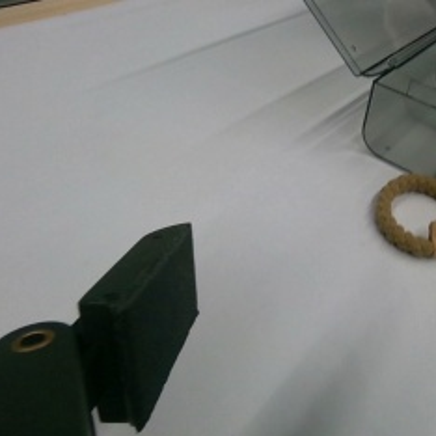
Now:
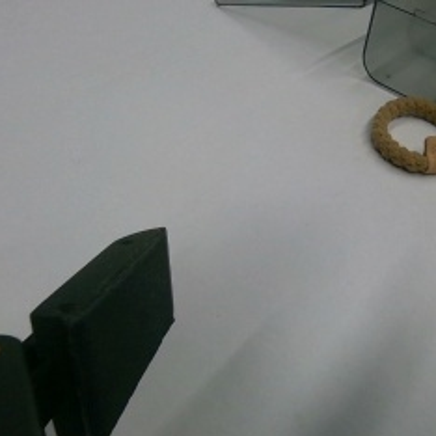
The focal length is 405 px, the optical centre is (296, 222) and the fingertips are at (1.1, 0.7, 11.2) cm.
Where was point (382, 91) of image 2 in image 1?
[382, 165]
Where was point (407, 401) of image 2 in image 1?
out of view
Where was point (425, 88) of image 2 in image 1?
[425, 159]
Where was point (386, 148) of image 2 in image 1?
[391, 232]
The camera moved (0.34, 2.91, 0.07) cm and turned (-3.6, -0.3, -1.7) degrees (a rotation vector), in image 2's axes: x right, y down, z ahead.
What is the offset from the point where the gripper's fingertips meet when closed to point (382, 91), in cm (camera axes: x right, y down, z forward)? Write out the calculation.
Same point in image 1: (382, 165)
Lens distortion: small
With the camera's turn undone = (382, 165) rotated by (3.6, 0.3, 1.7) degrees = (387, 141)
Parallax in y = 141 - 91 = 50 px
Pixels from centre = 141 - 222 = -81 px
Depth = (focal length × move down - pixels from centre × move ahead) / parallax = (405 × 2.91 - (-81) × 0.07) / 50 = (1178.55 - (-5.67)) / 50 = 1184.22 / 50 = 23.7 cm
Right of the camera = (x - centre x) × depth / focal length = (382 - 296) × 23.7 / 405 = 5.0 cm
Down from the camera = (y - centre y) × depth / focal length = (91 - 222) × 23.7 / 405 = -7.7 cm
Offset = (right, down, depth) - fingertips = (5.0, -7.7, 23.7) - (1.1, 0.7, 11.2) = (3.9, -8.4, 12.5) cm
Is that point where the fingertips would close? no
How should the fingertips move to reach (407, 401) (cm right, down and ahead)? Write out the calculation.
Same point in image 1: out of view, so can't triangulate
Depth ≈ 12.1 cm
Right of the camera = (x - centre x) × depth / focal length = (407 - 296) × 12.1 / 405 = 3.3 cm
Down from the camera = (y - centre y) × depth / focal length = (401 - 222) × 12.1 / 405 = 5.3 cm
Offset = (right, down, depth) - fingertips = (3.3, 5.3, 12.1) - (1.1, 0.7, 11.2) = (2.2, 4.6, 0.9) cm
Is that point where the fingertips would close? no
